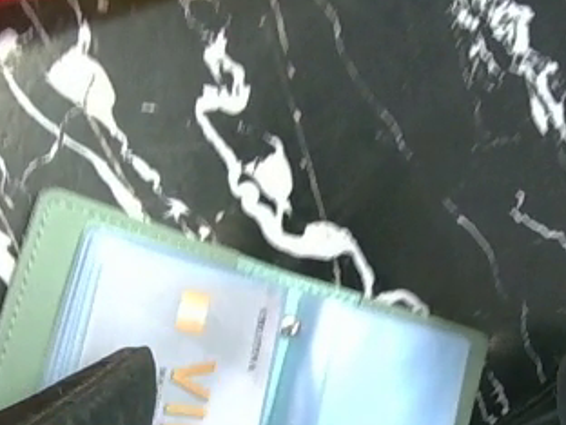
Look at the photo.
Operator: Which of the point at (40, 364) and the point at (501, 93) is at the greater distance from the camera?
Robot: The more distant is the point at (501, 93).
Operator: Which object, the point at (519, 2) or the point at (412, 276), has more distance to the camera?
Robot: The point at (519, 2) is further away.
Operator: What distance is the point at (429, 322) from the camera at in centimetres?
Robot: That's 24.6cm.
